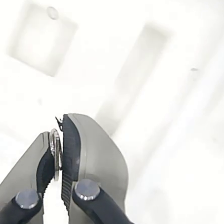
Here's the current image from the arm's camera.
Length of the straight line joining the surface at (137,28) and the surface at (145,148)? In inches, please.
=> 3.9 inches
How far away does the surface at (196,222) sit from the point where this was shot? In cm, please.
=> 26.2 centimeters
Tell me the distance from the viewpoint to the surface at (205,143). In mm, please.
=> 252 millimeters
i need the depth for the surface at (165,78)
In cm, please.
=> 21.1 centimeters
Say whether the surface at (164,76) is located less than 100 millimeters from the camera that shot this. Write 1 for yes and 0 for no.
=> 0
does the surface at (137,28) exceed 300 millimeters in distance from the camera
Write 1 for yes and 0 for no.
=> 0
